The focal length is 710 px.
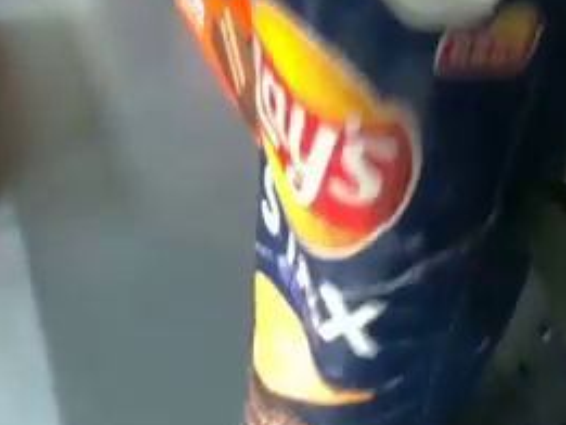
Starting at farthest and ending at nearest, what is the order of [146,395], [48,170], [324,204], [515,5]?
1. [48,170]
2. [146,395]
3. [324,204]
4. [515,5]

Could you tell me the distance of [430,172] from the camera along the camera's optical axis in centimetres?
11.6

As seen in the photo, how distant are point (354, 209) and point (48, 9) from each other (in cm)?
39.3

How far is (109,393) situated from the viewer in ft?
0.909

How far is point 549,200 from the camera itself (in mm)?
121

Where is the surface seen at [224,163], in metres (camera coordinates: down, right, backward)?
(-0.025, -0.031, -0.369)

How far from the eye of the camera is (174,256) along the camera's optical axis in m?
0.328

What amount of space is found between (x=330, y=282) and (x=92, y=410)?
16.6 centimetres

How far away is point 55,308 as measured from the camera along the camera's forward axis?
0.304m

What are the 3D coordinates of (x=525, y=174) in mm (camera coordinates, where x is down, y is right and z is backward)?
(-6, 39, -121)

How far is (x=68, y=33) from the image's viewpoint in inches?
17.31

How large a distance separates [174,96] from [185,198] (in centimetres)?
7.9

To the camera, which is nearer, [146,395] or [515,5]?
[515,5]

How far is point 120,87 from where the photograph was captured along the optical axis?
41.0cm

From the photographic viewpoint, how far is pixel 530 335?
0.858ft

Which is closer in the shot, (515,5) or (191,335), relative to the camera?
(515,5)

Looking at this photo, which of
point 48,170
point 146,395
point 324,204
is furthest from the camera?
point 48,170

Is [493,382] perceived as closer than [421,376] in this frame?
No

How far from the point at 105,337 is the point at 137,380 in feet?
0.085

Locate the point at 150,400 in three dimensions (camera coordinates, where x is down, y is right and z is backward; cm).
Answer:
(7.4, -5.2, -27.7)

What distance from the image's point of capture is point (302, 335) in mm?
159

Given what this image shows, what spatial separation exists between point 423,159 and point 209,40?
31.6cm

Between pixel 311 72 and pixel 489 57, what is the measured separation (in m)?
0.025
